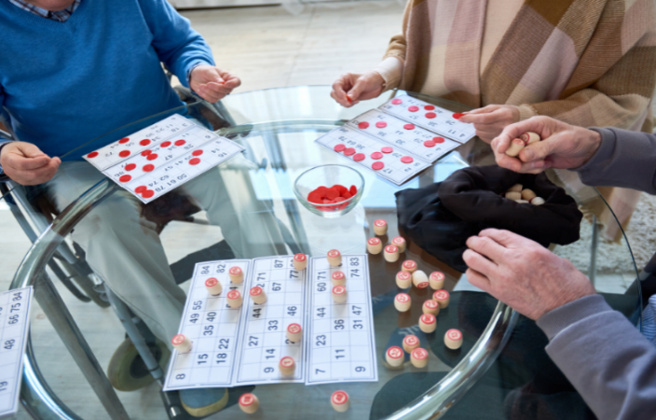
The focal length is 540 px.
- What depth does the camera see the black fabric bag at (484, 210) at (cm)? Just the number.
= 65.5
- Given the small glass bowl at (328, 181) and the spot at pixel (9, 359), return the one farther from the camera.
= small glass bowl at (328, 181)
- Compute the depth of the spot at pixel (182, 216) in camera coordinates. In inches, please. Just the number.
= 30.8
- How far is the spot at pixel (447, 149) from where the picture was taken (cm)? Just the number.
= 78.3
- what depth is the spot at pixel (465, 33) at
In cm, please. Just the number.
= 88.5
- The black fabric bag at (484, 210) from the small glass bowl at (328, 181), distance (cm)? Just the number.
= 23.4
